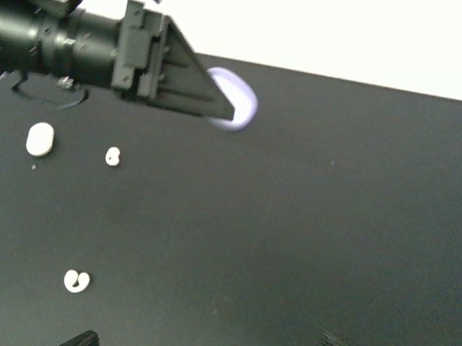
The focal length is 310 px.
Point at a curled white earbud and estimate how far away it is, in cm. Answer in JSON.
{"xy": [75, 280], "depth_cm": 36.7}
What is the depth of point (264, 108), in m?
0.548
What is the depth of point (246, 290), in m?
0.349
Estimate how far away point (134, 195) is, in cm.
44.7
